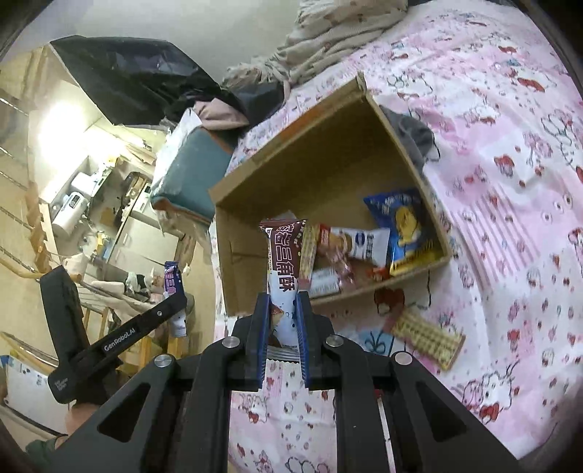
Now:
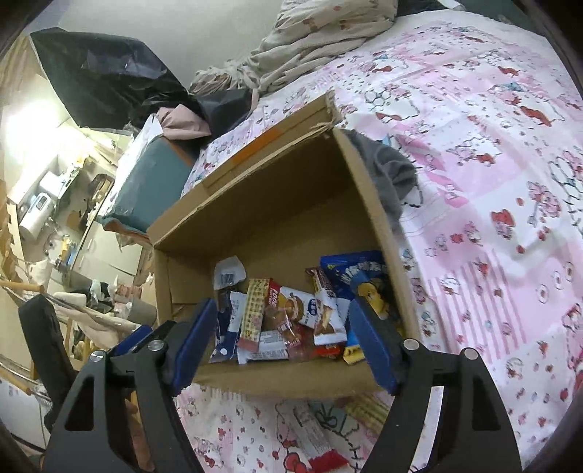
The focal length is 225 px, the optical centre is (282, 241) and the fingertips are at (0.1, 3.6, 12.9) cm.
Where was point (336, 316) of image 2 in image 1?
[379, 243]
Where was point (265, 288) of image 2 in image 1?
[316, 232]
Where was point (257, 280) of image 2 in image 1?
[309, 227]
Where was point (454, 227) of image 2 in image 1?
[467, 172]
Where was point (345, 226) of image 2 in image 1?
[381, 175]
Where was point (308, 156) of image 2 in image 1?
[347, 121]
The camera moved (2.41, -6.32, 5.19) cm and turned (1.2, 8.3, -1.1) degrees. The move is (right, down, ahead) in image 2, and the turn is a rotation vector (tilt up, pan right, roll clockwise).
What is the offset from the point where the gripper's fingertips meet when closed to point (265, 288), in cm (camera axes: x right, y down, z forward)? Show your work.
Same point in image 1: (316, 232)
Lens distortion: small
Without the rotation = (316, 232) rotated by (-1.2, -8.3, 1.1) degrees = (283, 237)
Shift in y = 237 − 288 = -51 px
Pixels from centre = 237 − 241 = -4 px
Depth = (focal length × move down − pixels from centre × move ahead) / shift = (225 × (-6.32) − (-4) × 5.19) / (-51) = (-1422 − (-20.76)) / (-51) = -1401.24 / (-51) = 27.5 cm
Right of the camera = (x − centre x) × depth / focal length = (265 − 282) × 27.5 / 225 = -2.1 cm
Down from the camera = (y − centre y) × depth / focal length = (288 − 241) × 27.5 / 225 = 5.7 cm
Offset = (right, down, depth) − fingertips = (-2.1, 5.7, 27.5) − (0.1, 3.6, 12.9) = (-2.2, 2.1, 14.6) cm
Between the fingers? no
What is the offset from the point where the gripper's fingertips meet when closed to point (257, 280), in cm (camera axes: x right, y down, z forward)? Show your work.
Same point in image 1: (309, 227)
Lens distortion: small
Without the rotation = (309, 227) rotated by (-1.2, -8.3, 1.1) degrees = (276, 232)
Shift in y = 232 − 280 = -48 px
Pixels from centre = 232 − 241 = -9 px
Depth = (focal length × move down − pixels from centre × move ahead) / shift = (225 × (-6.32) − (-9) × 5.19) / (-48) = (-1422 − (-46.71)) / (-48) = -1375.29 / (-48) = 28.7 cm
Right of the camera = (x − centre x) × depth / focal length = (257 − 282) × 28.7 / 225 = -3.2 cm
Down from the camera = (y − centre y) × depth / focal length = (280 − 241) × 28.7 / 225 = 5.0 cm
Offset = (right, down, depth) − fingertips = (-3.2, 5.0, 28.7) − (0.1, 3.6, 12.9) = (-3.3, 1.4, 15.8) cm
Between the fingers? no
